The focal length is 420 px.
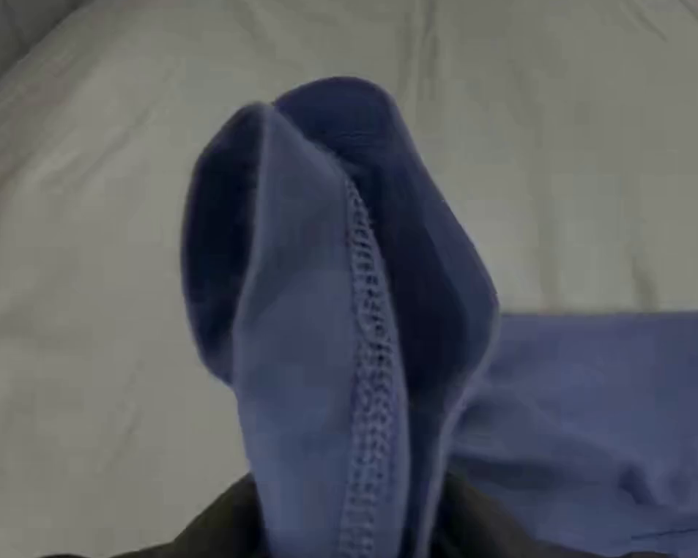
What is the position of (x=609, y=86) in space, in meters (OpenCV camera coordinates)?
(0.257, -0.185, 0.329)

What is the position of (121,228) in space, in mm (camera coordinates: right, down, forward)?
(-151, -31, 249)

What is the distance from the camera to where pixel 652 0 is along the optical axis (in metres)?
0.50

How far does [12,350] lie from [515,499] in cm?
28.6

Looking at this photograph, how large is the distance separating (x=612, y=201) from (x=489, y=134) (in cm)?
10.4

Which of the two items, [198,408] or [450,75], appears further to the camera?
[450,75]

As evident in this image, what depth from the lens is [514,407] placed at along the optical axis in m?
0.17

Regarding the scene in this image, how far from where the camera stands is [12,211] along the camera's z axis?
0.864 ft

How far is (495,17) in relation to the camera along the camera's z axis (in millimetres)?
397

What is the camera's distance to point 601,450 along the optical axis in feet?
0.52

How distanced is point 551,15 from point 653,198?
312 millimetres

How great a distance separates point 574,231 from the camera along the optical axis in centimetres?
24.1

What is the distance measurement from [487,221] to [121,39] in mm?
474

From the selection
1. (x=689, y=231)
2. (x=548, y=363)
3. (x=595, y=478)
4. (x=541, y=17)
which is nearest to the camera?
(x=595, y=478)

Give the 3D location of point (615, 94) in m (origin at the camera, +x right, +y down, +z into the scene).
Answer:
(0.259, -0.174, 0.323)

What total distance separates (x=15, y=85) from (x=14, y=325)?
1.259 feet

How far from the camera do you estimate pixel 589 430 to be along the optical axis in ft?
0.53

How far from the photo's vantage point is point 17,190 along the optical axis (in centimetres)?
27.6

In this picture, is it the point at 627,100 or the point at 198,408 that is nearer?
the point at 198,408

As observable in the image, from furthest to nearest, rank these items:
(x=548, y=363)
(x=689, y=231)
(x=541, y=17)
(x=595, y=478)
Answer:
(x=541, y=17)
(x=689, y=231)
(x=548, y=363)
(x=595, y=478)

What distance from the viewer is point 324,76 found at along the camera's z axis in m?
0.33

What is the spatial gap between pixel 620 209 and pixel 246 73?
0.33 metres
